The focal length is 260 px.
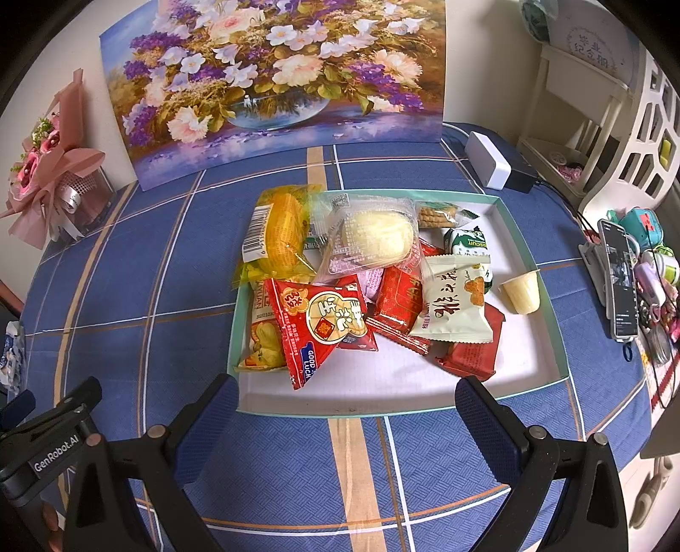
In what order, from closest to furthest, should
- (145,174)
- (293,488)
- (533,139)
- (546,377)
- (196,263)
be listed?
(293,488) < (546,377) < (196,263) < (145,174) < (533,139)

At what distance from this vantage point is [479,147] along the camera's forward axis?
1.064 feet

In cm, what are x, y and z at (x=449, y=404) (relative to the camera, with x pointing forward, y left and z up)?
(19.1, -8.7, -8.7)

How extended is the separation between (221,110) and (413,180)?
1.091ft

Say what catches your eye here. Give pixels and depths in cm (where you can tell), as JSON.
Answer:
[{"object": "red triangular packet", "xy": [327, 327], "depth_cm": 16.8}, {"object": "yellow mesh-wrapped snack", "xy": [280, 233]}, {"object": "small pale jelly cup", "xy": [522, 291], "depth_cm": 20.6}, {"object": "clear-wrapped pale bun", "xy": [369, 240]}]

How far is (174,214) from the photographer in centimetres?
33.1

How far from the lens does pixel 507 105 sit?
38.5cm

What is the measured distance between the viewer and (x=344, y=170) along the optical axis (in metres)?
0.348

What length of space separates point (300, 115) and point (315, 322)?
36.3 centimetres

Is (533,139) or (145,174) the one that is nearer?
(145,174)

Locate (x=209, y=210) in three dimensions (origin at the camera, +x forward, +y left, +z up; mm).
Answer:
(325, 194, 128)

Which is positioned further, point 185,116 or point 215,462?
point 185,116

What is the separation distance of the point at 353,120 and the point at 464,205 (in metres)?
0.236

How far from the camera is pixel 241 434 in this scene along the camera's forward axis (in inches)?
7.33

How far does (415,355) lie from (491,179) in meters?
0.288

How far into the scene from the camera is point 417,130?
37.6 cm

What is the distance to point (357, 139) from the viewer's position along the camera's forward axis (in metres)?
0.387

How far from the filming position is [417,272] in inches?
9.06
